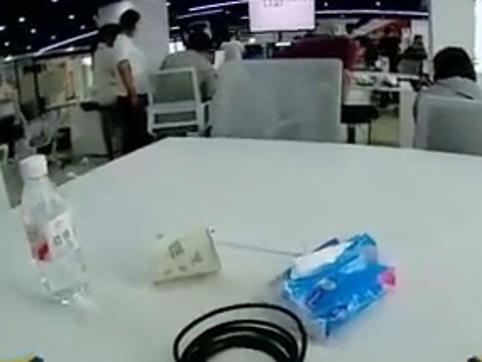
how wide the blue tissue pack is?
A: 27.3 cm
B: 8.1 cm
C: 50.0 cm
D: 14.9 cm
B
Range to the blue tissue pack?
A: 57.6 cm
B: 93.6 cm
C: 21.8 cm
D: 35.4 cm
D
